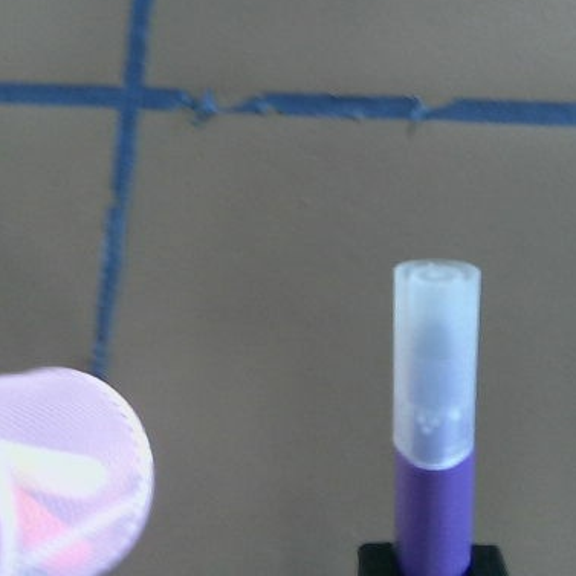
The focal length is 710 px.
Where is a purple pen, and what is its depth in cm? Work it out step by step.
Pixel: (437, 292)
Endpoints: (394, 417), (474, 418)
Span in the image = sqrt((474 - 394)^2 + (418 - 417)^2) = 80 px
True span: about 1.5 cm
Distance = focal length * true span / span in the image = 710 * 1.5 / 80 = 13.3 cm
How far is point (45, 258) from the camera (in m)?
0.326
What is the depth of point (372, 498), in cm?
28.2
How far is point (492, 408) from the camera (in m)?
0.283
